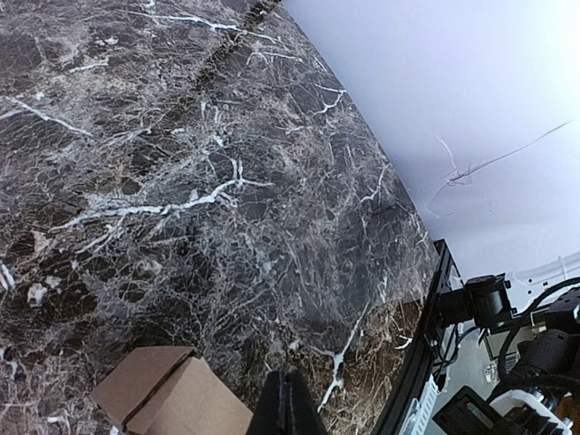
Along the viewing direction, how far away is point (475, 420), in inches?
Approximately 5.7 in
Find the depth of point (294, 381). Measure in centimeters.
Approximately 8.3 cm
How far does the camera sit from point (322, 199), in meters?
Approximately 0.396 m
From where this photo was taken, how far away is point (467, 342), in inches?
Approximately 23.2 in
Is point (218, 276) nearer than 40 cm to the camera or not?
Yes
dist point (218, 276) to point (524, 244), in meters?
Approximately 0.715 m
